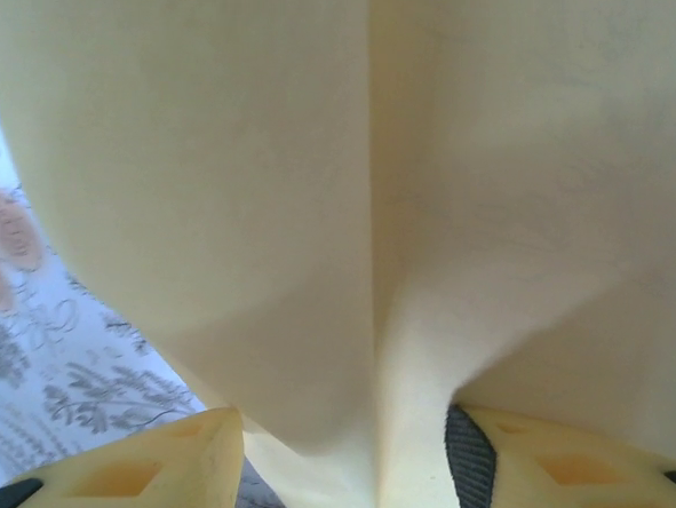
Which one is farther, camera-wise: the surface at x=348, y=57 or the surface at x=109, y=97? surface at x=109, y=97
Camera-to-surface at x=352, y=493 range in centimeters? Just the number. 11.3
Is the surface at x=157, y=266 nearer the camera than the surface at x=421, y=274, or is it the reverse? surface at x=421, y=274
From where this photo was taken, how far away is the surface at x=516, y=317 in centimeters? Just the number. 7.6
